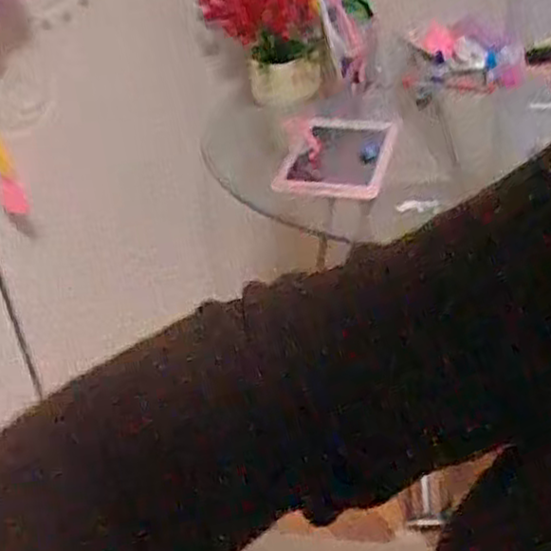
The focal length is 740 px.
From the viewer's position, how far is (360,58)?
1.135m

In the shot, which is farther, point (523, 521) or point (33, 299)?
point (33, 299)

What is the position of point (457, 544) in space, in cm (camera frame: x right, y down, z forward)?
(7.9, 11.7, 32.0)

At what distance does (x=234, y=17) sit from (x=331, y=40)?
18.4 cm

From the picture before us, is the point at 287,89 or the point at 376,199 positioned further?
the point at 287,89

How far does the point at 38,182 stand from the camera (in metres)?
1.146

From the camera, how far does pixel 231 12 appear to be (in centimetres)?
114.8

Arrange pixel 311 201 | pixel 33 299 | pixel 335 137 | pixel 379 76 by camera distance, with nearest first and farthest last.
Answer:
pixel 311 201 → pixel 335 137 → pixel 379 76 → pixel 33 299

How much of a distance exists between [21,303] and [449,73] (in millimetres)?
851

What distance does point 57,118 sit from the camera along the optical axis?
1102 millimetres

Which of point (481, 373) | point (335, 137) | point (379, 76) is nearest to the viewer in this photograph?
point (481, 373)

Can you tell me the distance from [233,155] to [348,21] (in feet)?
1.028

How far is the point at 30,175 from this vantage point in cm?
112.3

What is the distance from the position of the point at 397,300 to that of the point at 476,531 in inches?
4.31

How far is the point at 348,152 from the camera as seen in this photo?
1058mm

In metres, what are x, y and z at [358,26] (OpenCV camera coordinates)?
(0.128, -0.381, 1.127)

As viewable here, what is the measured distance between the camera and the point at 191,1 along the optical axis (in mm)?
1069

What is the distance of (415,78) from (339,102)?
0.126 m

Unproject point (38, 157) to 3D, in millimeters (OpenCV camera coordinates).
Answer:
(-355, -176, 1111)

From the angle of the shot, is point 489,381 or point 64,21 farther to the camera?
point 64,21

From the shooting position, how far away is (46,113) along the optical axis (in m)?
1.072

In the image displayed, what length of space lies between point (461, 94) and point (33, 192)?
0.684 m

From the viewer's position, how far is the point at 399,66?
122.4 cm
